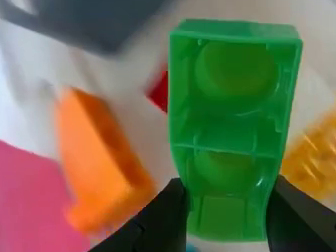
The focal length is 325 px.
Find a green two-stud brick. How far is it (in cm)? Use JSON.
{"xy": [231, 122], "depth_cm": 9.0}
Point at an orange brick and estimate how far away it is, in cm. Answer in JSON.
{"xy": [99, 155], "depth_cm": 20.8}
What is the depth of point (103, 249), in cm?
6.1
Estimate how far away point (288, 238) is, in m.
0.080
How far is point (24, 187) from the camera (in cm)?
27.7
